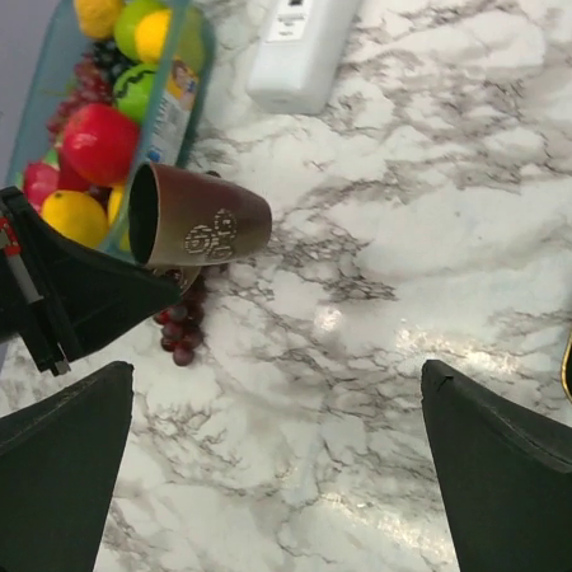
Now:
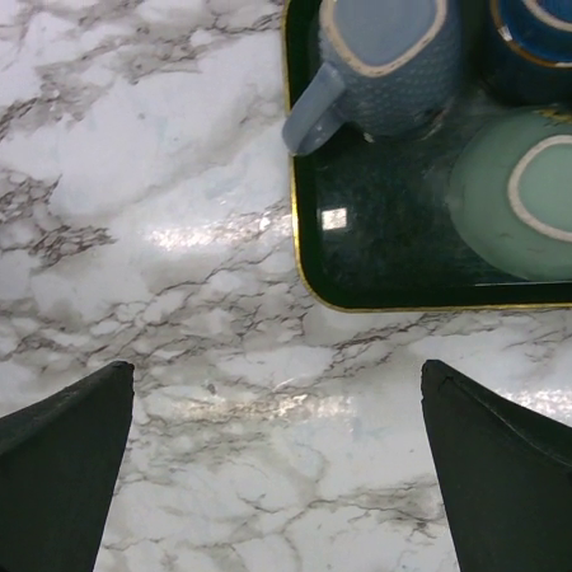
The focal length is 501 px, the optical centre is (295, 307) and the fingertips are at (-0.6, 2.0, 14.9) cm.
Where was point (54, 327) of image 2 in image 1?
[319, 349]
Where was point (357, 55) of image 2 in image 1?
out of view
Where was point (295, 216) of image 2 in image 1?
out of view
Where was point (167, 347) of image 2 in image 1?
[407, 398]
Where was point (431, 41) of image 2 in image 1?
out of view
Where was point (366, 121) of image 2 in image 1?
out of view
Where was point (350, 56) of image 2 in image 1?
out of view
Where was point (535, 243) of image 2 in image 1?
out of view
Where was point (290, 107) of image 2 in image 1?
out of view
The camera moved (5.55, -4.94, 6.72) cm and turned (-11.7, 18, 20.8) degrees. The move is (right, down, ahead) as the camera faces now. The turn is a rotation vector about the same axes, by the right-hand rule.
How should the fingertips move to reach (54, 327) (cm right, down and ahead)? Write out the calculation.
Match in image 1: (319, 349)
Lens distortion: small
Corrected for the turn = (319, 349) rotated by (11.7, -18, -20.8) degrees = (156, 265)
Parallax in x = 156 - 54 = 102 px
Pixels from centre = 156 - 295 = -139 px
Depth = (focal length * move right - pixels from centre * move ahead) / parallax = (501 * 5.55 - (-139) * 6.72) / 102 = (2780.55 - (-934.08)) / 102 = 3714.63 / 102 = 36.4 cm
Right of the camera ~ -17.7 cm
Down from the camera ~ 1.4 cm
Offset = (right, down, depth) - fingertips = (-17.7, 1.4, 36.4) - (-0.6, 2.0, 14.9) = (-17.1, -0.6, 21.5) cm
Would the fingertips close on that exact spot? no
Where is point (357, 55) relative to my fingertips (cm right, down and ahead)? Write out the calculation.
Match in image 1: out of view, so can't triangulate
Estimated depth ~ 19.0 cm
Right of the camera ~ 2.4 cm
Down from the camera ~ -9.7 cm
Offset = (right, down, depth) - fingertips = (2.4, -9.7, 19.0) - (-0.6, 2.0, 14.9) = (3.0, -11.7, 4.1) cm
Would the fingertips close on that exact spot? no
